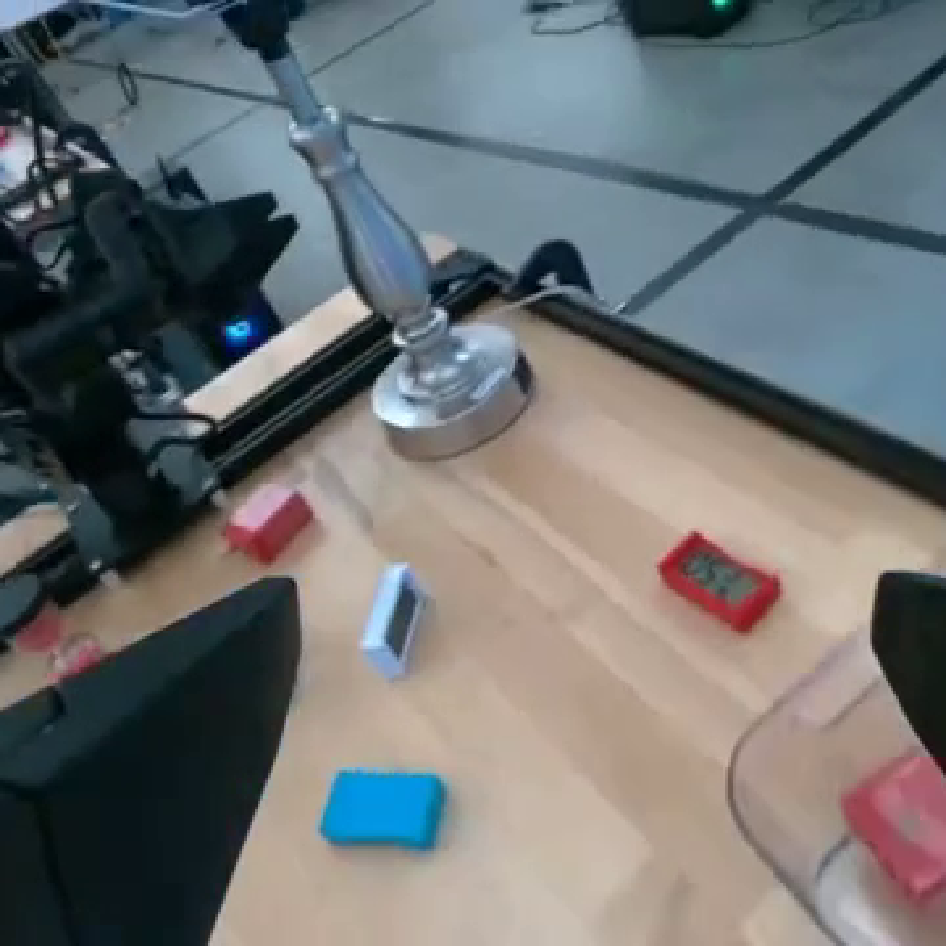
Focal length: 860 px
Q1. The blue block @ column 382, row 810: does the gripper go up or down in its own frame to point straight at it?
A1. down

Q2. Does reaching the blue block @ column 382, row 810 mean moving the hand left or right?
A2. left

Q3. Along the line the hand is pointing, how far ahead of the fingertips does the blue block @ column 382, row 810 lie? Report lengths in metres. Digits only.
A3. 0.256

